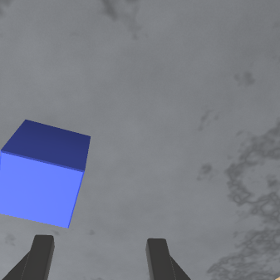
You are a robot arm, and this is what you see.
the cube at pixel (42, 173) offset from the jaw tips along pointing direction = 0.067 meters.
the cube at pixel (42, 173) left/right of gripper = Left.
